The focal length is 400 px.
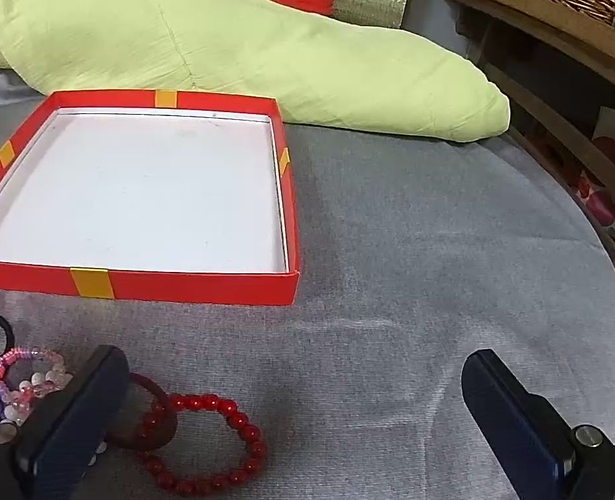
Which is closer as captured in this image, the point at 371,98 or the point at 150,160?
the point at 150,160

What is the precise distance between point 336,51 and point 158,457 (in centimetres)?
45.2

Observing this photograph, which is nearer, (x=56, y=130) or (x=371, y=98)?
(x=56, y=130)

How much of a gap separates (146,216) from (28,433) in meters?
0.251

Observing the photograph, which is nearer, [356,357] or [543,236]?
[356,357]

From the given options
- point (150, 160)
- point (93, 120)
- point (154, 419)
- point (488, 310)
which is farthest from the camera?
point (93, 120)

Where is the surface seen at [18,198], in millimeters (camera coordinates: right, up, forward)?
(-250, 42, 282)

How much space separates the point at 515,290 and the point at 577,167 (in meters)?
0.671

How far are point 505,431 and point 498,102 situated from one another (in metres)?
0.488

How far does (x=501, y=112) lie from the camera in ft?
1.533

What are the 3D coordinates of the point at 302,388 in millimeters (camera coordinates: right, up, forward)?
(-2, -80, 224)

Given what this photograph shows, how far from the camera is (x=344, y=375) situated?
235mm

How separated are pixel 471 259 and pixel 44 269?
1.110ft

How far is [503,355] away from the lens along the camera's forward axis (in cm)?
26.6

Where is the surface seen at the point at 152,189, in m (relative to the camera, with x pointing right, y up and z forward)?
(-0.131, 0.050, 0.321)

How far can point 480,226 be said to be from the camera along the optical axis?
0.384 meters

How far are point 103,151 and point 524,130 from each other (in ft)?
3.470

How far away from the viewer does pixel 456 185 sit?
17.10 inches

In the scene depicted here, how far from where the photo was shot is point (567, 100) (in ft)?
2.594

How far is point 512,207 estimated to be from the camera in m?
0.424

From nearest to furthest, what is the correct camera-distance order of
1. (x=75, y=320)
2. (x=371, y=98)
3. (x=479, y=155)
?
(x=75, y=320) < (x=371, y=98) < (x=479, y=155)

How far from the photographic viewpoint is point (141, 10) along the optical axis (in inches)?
15.26

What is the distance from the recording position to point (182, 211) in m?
0.307
